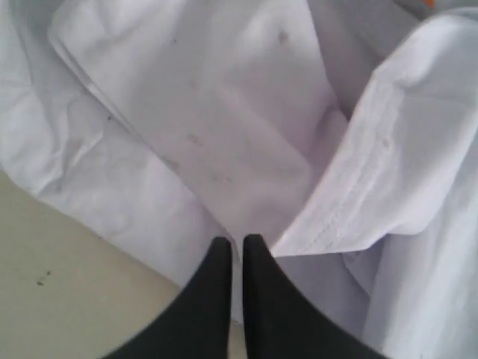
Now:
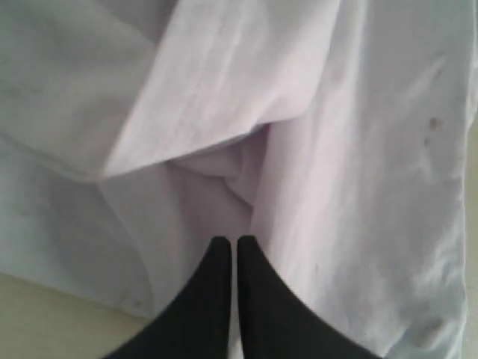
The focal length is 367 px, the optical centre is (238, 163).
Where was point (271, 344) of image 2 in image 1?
on the gripper
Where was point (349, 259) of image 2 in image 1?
out of view
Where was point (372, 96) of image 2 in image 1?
out of view
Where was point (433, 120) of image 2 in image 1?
out of view
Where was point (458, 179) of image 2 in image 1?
out of view
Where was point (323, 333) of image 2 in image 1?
on the gripper
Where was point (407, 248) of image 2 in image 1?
out of view
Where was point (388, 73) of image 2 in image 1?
out of view
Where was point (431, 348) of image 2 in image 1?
out of view
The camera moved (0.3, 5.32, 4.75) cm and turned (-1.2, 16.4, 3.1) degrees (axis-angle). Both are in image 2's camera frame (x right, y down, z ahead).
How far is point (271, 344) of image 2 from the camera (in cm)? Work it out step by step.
In image 1: it moves with the camera, so can't triangulate
Depth by eye ≈ 6.3 cm
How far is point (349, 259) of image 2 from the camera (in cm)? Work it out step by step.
In image 1: out of view, so can't triangulate
Depth by eye ≈ 18.3 cm
